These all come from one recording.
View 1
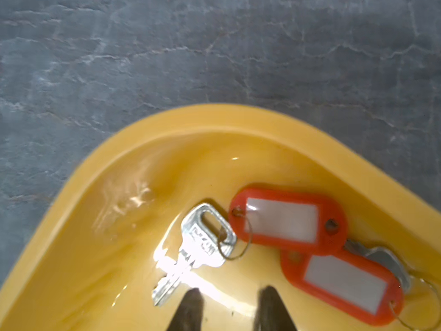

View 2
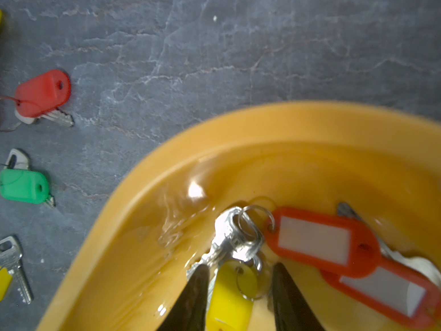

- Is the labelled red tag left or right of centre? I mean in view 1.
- right
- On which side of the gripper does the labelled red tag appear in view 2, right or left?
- left
